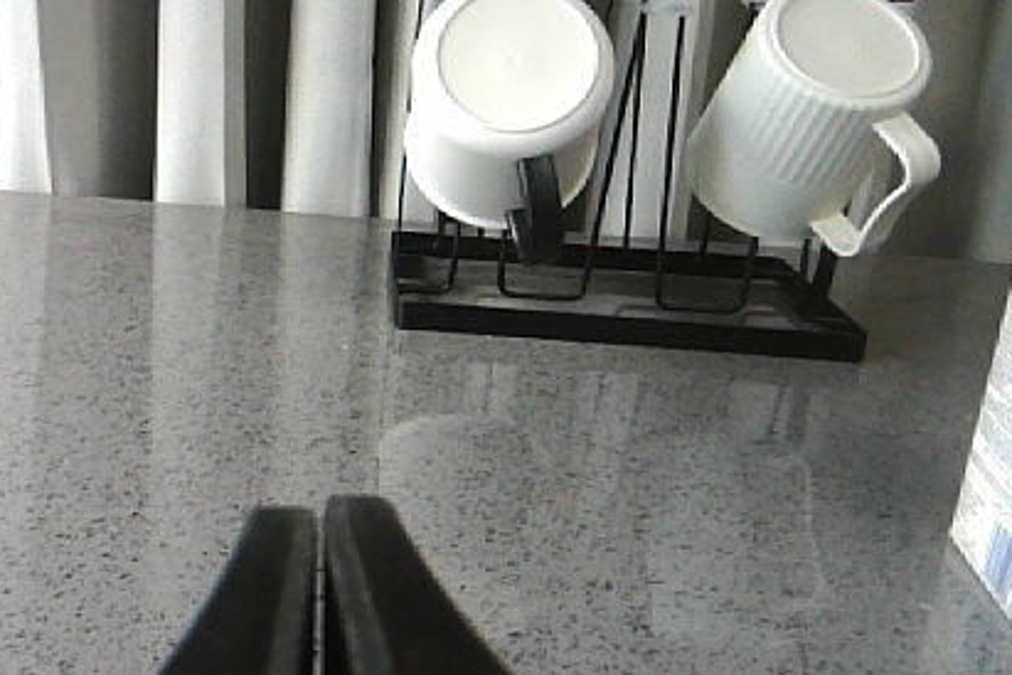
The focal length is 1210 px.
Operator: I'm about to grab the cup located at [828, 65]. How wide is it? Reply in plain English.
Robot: Close to 3.8in.
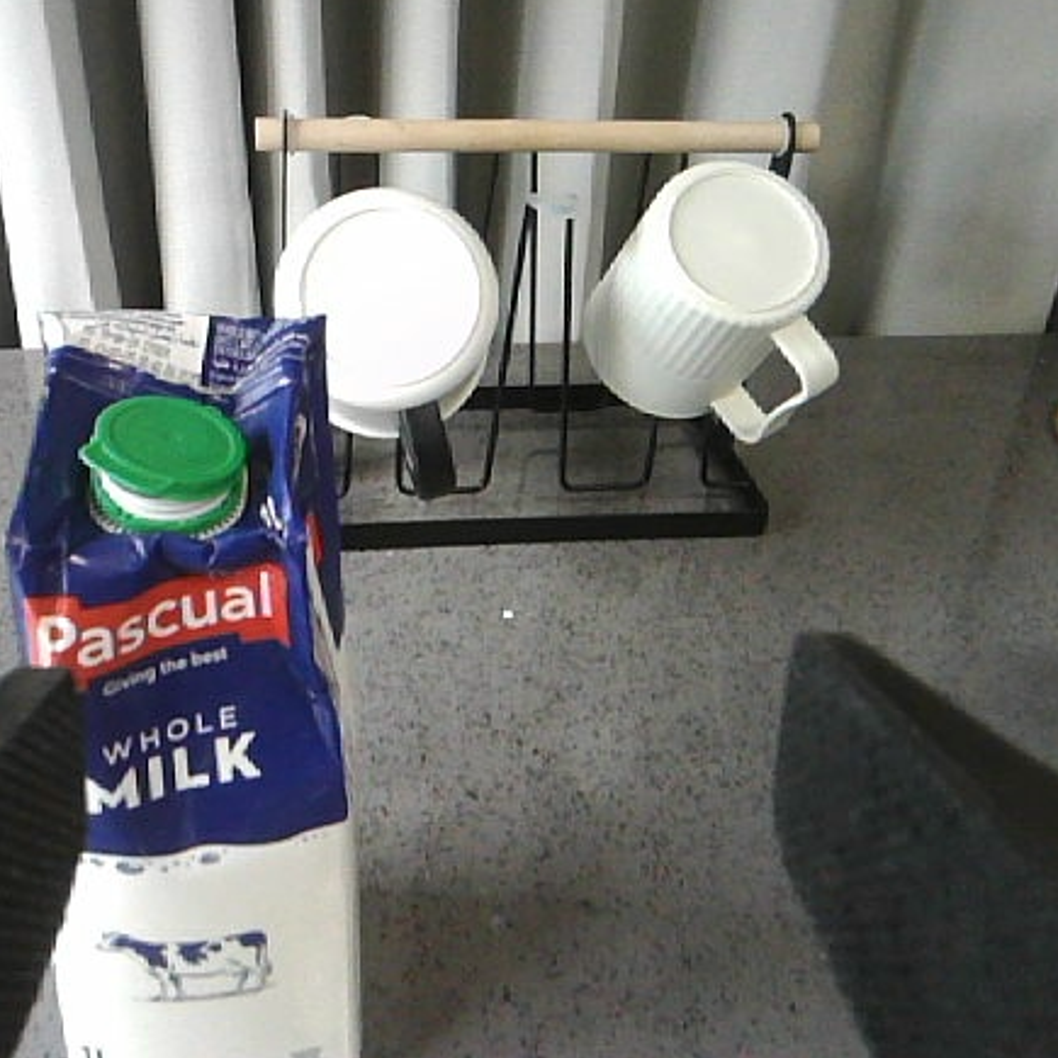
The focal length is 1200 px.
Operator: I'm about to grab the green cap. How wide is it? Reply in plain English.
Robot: Close to 1.2in.
